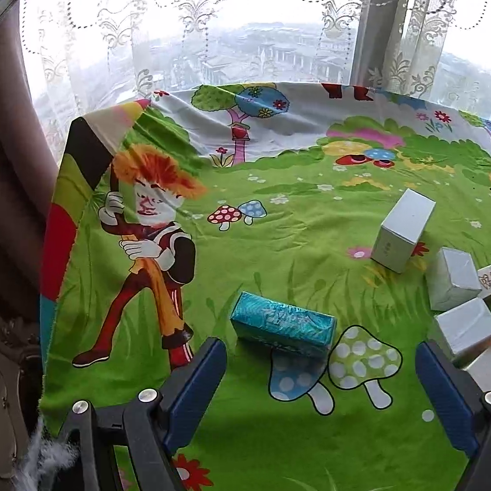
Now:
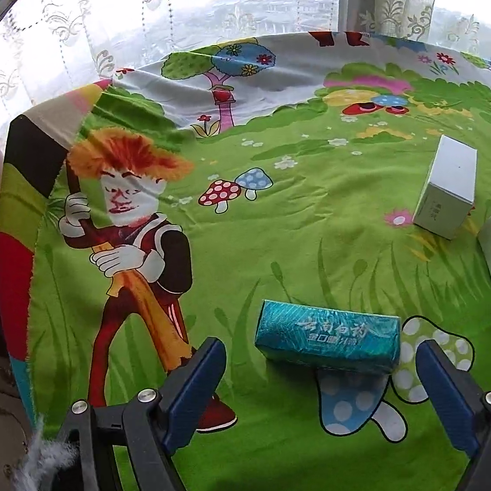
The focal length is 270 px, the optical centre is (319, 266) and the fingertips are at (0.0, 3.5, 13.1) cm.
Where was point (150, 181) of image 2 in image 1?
[171, 196]
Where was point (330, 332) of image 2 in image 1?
[283, 318]
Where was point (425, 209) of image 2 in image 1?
[379, 246]
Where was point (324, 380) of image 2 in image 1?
[277, 359]
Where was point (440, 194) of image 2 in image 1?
[389, 235]
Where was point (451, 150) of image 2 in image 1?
[410, 202]
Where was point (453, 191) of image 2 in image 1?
[400, 233]
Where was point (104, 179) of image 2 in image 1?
[137, 186]
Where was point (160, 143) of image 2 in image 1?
[183, 166]
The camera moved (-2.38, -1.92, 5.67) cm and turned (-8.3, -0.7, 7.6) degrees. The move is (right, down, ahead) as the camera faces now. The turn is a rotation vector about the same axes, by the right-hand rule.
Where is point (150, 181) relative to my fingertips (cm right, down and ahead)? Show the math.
In image 1: (171, 196)
Lens distortion: too large to triangulate
Estimated depth ≈ 20.2 cm
Right of the camera ≈ -15.4 cm
Down from the camera ≈ -7.7 cm
From the fingertips = (right, down, depth) - fingertips = (-15.4, -7.7, 20.2) - (0.0, 3.5, 13.1) = (-15.4, -11.2, 7.1) cm
Between the fingers? no
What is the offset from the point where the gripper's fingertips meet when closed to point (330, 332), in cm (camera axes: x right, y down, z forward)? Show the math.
In image 1: (283, 318)
Lens distortion: small
Corrected for the turn = (283, 318) rotated by (8.3, 0.7, -7.6) degrees = (291, 282)
Disparity in y = 282 - 332 = -50 px
Pixels from centre = 282 - 266 = 16 px
Depth = (focal length × move down - pixels from centre × move ahead) / disparity = (270 × (-1.92) - 16 × 5.67) / (-50) = (-518.4 - 90.72) / (-50) = -609.12 / (-50) = 12.2 cm
Right of the camera = (x - centre x) × depth / focal length = (330 - 319) × 12.2 / 270 = 0.5 cm
Down from the camera = (y - centre y) × depth / focal length = (332 - 266) × 12.2 / 270 = 3.0 cm
From the fingertips = (right, down, depth) - fingertips = (0.5, 3.0, 12.2) - (0.0, 3.5, 13.1) = (0.5, -0.5, -0.9) cm
Between the fingers? yes
